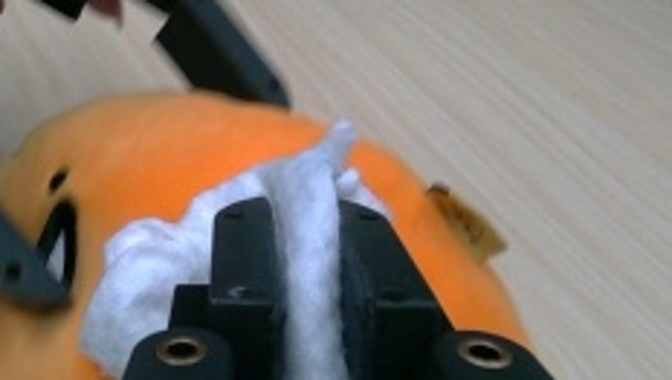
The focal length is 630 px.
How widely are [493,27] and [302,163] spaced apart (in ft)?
1.128

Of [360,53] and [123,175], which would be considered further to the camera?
[360,53]

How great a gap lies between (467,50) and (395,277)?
0.330 m

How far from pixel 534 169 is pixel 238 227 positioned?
0.850 feet

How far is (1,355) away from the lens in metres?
0.098

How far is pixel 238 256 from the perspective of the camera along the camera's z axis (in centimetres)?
8.1

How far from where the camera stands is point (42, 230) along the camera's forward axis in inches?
4.31

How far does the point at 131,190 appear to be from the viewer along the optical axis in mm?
108

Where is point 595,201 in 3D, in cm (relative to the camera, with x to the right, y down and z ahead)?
(11.9, 0.6, 31.7)

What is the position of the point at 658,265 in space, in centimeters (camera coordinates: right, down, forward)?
(13.7, 3.3, 29.7)

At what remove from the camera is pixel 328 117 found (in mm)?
312

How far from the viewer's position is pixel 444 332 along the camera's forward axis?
0.075 metres

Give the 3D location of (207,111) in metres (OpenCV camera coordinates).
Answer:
(-0.027, -0.016, 0.129)

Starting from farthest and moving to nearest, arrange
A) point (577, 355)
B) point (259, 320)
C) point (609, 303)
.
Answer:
point (609, 303) > point (577, 355) > point (259, 320)

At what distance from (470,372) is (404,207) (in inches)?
2.01

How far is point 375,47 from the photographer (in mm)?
367

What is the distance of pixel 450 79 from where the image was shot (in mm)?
361

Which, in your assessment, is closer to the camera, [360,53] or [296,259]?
[296,259]

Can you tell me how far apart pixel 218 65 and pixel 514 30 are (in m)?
0.308

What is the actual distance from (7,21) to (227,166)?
25.6cm

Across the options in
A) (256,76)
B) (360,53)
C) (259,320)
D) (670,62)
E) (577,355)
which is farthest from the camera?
(670,62)

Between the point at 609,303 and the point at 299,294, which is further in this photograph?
the point at 609,303

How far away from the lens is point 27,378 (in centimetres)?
9.0
